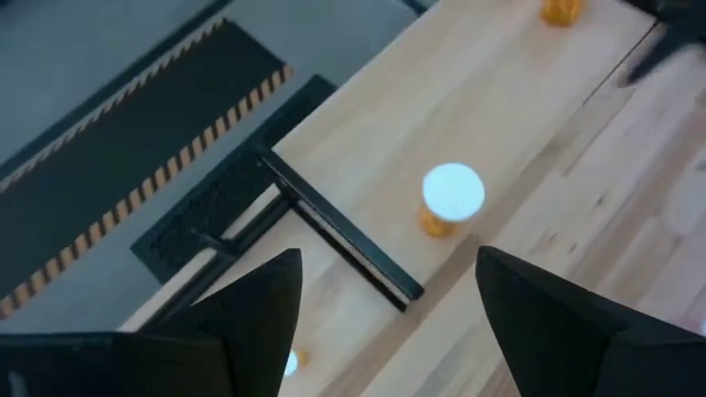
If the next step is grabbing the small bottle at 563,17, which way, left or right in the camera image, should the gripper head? right
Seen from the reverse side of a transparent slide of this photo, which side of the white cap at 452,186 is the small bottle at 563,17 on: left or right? left
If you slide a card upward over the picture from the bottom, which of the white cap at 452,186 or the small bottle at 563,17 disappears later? the small bottle
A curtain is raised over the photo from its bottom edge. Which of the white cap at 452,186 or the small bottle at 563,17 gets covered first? the white cap
